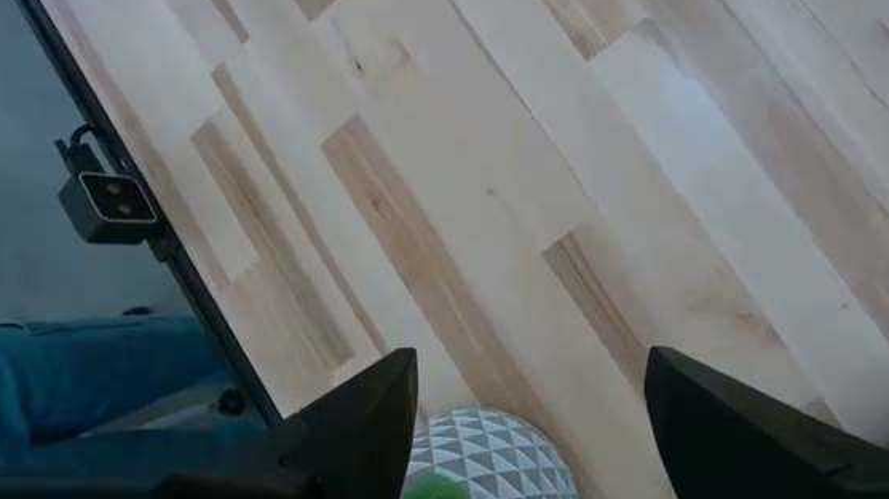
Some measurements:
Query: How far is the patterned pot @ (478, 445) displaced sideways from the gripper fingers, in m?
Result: Left: 0.016 m
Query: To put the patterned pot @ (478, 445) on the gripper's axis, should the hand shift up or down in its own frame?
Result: Down
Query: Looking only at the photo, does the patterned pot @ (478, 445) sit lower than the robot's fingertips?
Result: Yes
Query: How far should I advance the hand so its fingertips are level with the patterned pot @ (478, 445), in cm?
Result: 12.7 cm
